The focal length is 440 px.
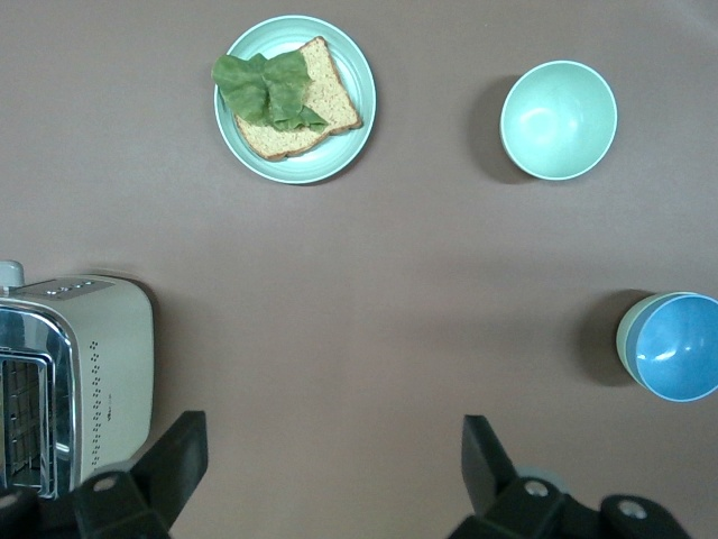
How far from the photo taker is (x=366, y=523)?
636 mm

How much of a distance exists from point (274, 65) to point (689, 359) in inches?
25.57

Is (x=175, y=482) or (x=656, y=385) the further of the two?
(x=656, y=385)

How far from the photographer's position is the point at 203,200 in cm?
57.7

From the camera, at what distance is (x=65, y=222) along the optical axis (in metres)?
0.583

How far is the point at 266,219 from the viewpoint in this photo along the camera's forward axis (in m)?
0.579

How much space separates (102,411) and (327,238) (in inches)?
12.97

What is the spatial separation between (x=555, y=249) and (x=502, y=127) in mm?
182

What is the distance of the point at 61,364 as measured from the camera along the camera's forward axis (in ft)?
1.412

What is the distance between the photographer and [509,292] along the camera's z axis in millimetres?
587

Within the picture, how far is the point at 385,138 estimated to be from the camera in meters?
0.563

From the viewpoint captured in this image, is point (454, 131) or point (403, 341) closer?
point (454, 131)

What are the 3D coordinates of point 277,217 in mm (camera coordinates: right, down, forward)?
(-113, -76, 579)

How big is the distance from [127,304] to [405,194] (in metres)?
0.377

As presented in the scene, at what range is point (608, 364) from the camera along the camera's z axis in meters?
0.599

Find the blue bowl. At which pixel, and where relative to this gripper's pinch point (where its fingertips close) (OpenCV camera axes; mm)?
(681, 346), offset (434, 33, 408)

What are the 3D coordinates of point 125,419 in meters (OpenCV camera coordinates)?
(-0.289, 0.177, 0.526)
